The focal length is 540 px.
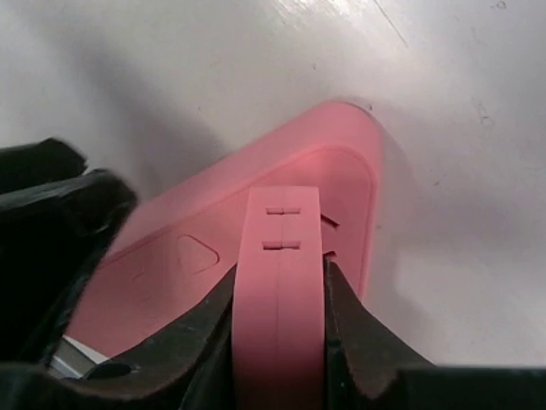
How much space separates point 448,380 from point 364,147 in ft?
0.401

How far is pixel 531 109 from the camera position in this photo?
0.154 m

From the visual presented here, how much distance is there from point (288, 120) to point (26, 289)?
3.80 inches

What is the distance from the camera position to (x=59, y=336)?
0.134m

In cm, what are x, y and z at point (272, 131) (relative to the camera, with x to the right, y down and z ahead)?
(0.0, -2.5, 18.3)

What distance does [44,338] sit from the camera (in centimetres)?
13.3

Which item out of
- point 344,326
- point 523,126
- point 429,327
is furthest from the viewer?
point 429,327

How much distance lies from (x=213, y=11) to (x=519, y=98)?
99mm

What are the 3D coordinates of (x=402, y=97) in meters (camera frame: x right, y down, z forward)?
(0.041, -0.034, 0.166)

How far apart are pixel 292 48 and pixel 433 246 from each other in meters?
0.085

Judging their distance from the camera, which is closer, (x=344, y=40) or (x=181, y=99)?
(x=344, y=40)

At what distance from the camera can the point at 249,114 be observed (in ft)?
0.613

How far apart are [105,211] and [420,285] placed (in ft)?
0.393

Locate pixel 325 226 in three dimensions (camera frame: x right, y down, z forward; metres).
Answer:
(0.015, 0.006, 0.156)

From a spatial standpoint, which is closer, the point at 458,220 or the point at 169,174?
the point at 458,220

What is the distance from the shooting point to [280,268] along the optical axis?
102 millimetres

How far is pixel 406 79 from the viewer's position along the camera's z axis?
16.2 centimetres

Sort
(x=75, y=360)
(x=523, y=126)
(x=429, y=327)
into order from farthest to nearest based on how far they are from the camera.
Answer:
(x=75, y=360), (x=429, y=327), (x=523, y=126)

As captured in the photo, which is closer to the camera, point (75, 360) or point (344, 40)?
point (344, 40)

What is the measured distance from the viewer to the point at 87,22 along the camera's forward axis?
0.189m

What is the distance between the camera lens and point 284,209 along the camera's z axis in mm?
119

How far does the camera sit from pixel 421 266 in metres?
0.196

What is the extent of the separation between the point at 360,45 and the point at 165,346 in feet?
0.369
